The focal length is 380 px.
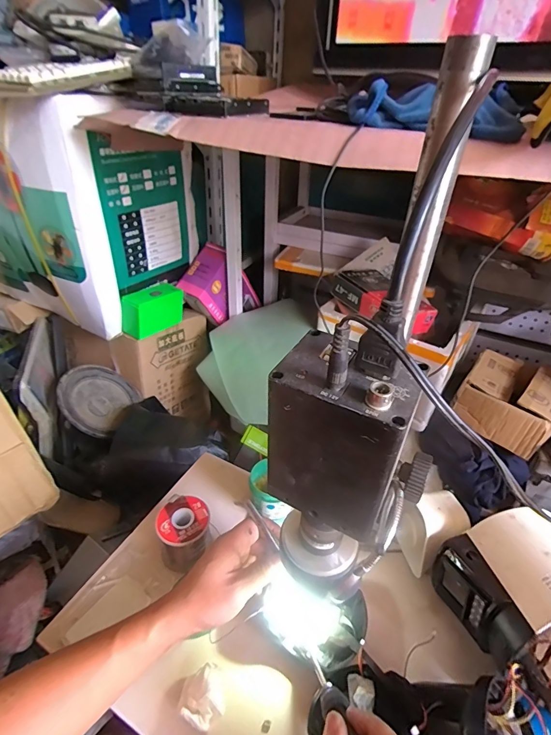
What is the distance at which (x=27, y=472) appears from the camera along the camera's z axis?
684mm

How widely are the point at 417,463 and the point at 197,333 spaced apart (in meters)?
0.853

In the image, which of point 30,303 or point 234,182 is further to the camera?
point 30,303

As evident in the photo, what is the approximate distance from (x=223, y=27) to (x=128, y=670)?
137.1cm

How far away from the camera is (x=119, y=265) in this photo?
85.5 cm

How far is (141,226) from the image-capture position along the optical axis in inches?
33.87

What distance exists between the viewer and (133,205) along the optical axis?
82.4 cm

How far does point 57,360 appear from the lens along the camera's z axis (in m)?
0.960

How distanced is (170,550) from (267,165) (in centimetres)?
94.7

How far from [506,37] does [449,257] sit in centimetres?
43.0

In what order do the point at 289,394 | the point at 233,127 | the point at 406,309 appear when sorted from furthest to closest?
the point at 233,127
the point at 406,309
the point at 289,394

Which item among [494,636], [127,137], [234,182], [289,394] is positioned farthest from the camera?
[234,182]

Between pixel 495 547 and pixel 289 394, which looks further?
pixel 495 547

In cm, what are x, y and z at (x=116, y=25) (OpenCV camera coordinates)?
(-29.4, -63.4, 69.6)

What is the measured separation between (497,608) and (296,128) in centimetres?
61.9

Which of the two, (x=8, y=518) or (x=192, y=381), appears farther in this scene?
(x=192, y=381)

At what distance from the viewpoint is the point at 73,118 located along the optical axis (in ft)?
2.106

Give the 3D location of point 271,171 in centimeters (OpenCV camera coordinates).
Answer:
(-1.0, -53.5, 102.5)

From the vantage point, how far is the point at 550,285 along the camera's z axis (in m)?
0.814

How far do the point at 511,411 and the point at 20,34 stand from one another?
3.910 feet

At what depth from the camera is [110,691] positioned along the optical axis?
1.100ft

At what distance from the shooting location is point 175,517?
0.453m

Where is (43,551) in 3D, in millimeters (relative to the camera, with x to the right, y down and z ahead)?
(-510, 406, 825)
